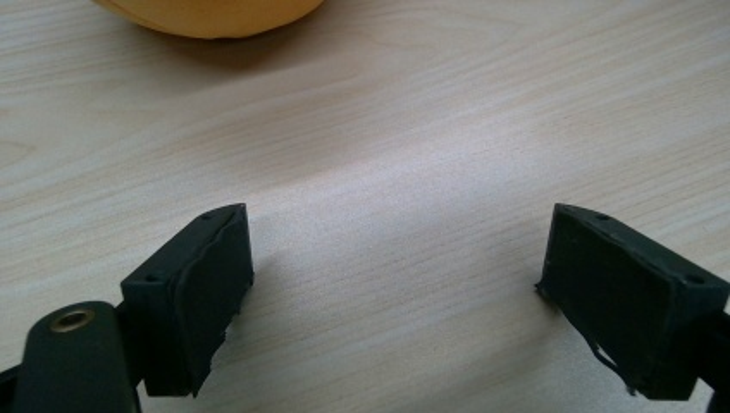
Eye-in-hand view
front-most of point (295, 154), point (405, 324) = point (405, 324)
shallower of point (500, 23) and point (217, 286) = point (217, 286)
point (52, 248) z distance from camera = 11 centimeters
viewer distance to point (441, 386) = 9 centimeters
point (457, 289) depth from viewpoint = 10 centimeters
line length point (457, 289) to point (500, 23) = 12 centimeters
